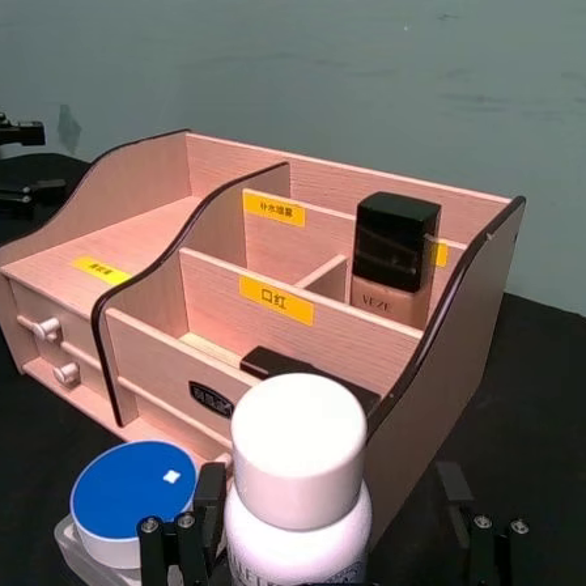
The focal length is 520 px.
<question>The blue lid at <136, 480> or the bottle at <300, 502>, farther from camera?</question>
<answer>the blue lid</answer>
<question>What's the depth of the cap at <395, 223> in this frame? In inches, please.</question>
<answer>9.8 inches</answer>
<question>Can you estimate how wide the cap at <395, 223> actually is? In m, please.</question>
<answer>0.037 metres</answer>
